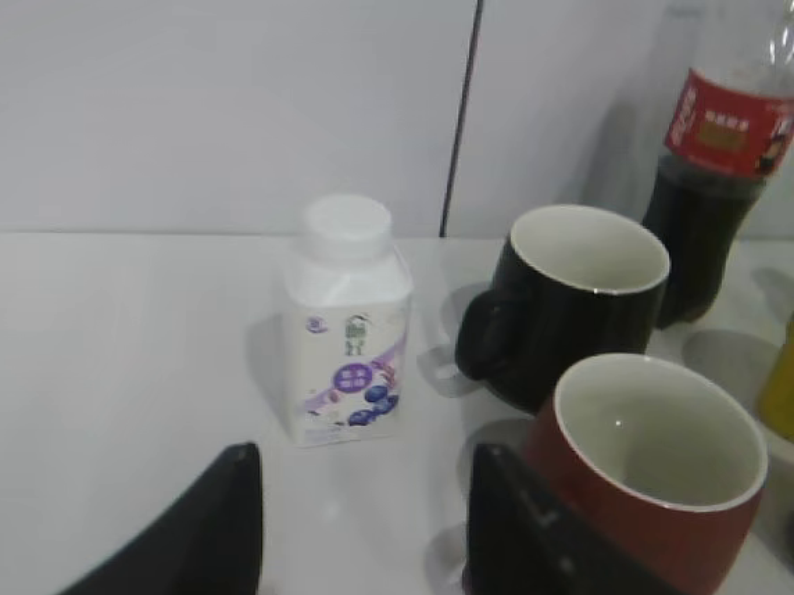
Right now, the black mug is 23.8 centimeters from the gripper tips.
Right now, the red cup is 21.9 centimeters from the gripper tips.
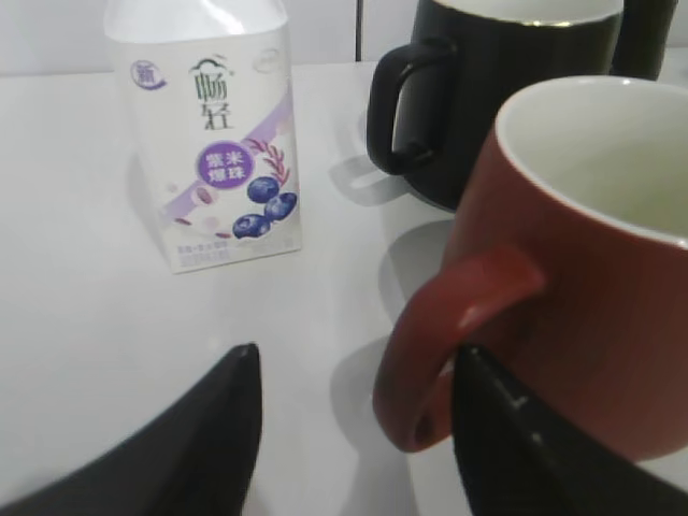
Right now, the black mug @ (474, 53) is 13.9 centimeters from the gripper tips.
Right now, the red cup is 5.2 centimeters from the gripper tips.
